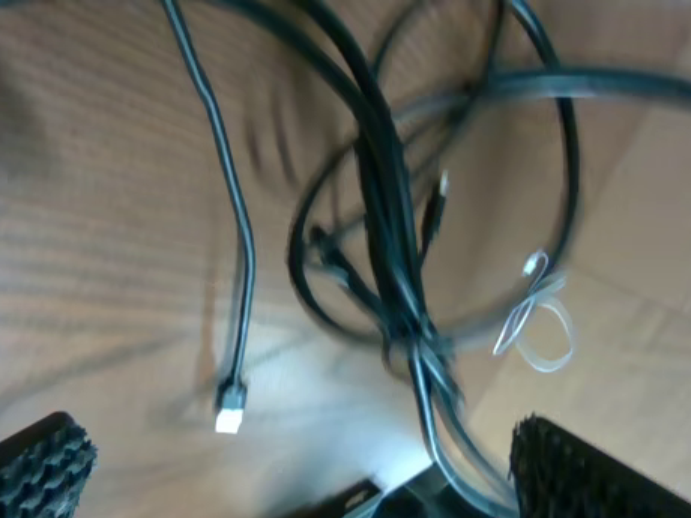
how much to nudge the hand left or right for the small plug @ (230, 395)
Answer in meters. 0.036 to the left
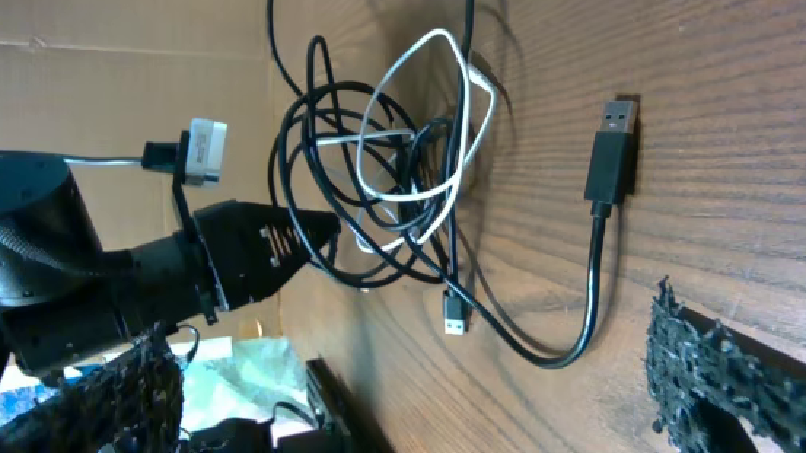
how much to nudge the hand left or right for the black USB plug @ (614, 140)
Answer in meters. 0.080 to the right
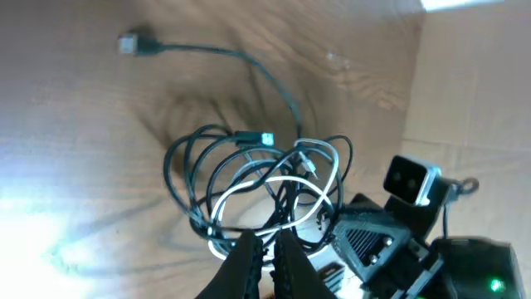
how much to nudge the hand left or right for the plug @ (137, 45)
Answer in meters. 0.113 to the left
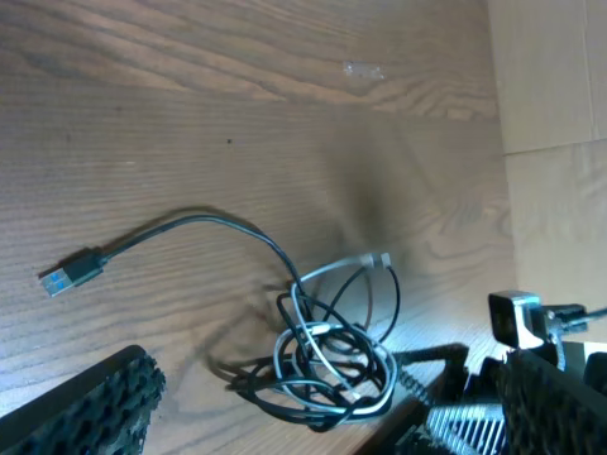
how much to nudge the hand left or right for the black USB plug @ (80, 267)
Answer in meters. 0.149 to the left
